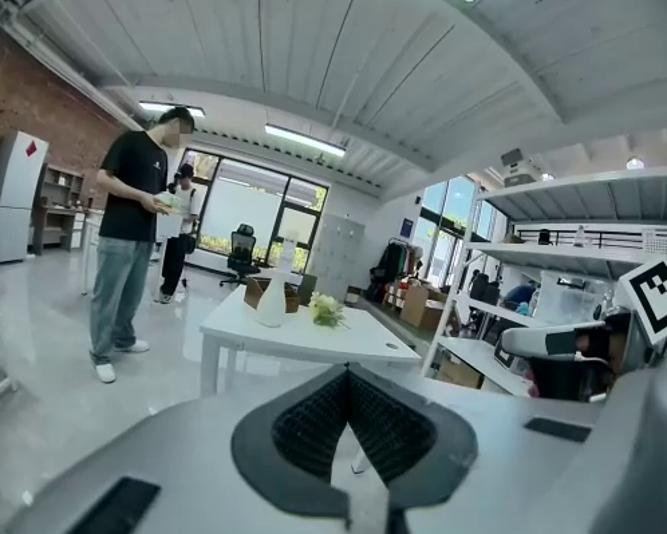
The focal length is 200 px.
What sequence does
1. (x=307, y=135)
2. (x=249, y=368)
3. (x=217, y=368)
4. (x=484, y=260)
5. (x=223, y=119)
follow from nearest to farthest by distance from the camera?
(x=217, y=368), (x=249, y=368), (x=307, y=135), (x=223, y=119), (x=484, y=260)

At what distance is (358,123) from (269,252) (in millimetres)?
3099

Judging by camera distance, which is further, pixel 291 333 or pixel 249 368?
pixel 249 368

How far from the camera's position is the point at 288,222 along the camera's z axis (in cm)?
444.3

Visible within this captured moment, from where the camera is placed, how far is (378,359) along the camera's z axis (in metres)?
0.68

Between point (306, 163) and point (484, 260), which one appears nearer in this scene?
point (306, 163)

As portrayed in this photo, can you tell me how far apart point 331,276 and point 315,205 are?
1715 millimetres

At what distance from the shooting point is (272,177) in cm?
422.4

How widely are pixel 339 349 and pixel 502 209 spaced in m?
1.79

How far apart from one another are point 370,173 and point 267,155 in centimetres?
218.6

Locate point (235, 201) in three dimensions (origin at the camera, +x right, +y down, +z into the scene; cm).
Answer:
(-217.0, -143.9, 410.5)

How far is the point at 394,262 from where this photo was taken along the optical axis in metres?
4.32

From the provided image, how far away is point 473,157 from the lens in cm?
200.3

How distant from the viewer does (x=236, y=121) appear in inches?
115.07

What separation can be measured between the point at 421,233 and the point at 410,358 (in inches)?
194.94

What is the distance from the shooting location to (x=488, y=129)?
1.60 m

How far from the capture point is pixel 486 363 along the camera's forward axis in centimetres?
106.3

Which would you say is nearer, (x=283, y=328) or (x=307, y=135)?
(x=283, y=328)

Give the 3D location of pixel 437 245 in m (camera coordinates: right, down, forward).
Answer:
(2.917, -0.607, 5.262)

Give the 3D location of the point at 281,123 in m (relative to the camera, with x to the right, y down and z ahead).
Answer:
(-0.850, -2.311, 2.820)

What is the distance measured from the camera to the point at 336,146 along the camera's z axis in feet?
8.37

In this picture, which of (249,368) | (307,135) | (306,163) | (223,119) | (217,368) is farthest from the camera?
(306,163)

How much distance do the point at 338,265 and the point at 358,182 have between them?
1.96m
